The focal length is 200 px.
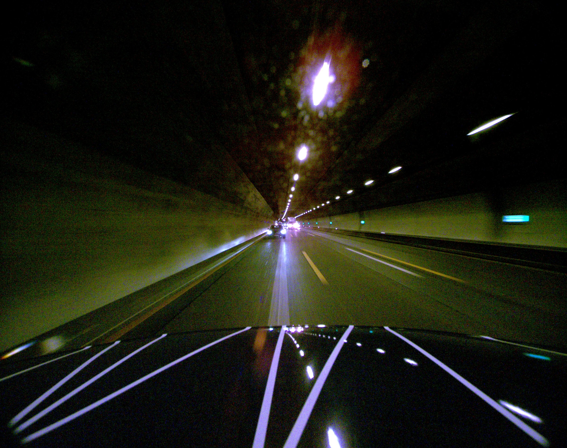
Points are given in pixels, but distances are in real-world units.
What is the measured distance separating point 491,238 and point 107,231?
17.2 m

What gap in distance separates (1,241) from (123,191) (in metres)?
2.22

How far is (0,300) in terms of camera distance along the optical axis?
2.55 meters

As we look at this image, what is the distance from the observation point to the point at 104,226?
419 cm

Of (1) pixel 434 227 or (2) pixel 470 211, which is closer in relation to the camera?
(2) pixel 470 211

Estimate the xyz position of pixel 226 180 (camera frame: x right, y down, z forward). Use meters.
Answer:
(-3.14, -2.48, 10.81)

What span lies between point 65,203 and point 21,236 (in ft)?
2.59

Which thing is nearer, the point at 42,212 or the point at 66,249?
the point at 42,212

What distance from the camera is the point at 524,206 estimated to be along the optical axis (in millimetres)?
9951

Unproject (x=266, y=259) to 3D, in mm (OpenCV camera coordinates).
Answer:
(-857, 1567, 9403)

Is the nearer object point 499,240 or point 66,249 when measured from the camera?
point 66,249

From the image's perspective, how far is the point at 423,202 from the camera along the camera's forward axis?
662 inches

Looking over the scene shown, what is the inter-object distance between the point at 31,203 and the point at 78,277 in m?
1.35

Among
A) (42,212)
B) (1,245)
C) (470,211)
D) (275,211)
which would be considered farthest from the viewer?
(275,211)

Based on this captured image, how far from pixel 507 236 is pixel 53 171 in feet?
57.0

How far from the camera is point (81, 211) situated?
12.2ft

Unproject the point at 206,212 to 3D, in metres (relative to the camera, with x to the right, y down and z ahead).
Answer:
(-3.79, -0.64, 9.66)

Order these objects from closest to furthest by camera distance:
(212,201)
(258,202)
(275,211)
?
(212,201), (258,202), (275,211)

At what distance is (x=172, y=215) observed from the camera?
667 cm

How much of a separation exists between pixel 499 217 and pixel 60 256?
17.6m

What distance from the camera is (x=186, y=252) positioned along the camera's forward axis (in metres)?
7.23

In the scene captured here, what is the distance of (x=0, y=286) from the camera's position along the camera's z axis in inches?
102

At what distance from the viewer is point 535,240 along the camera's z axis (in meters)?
9.41
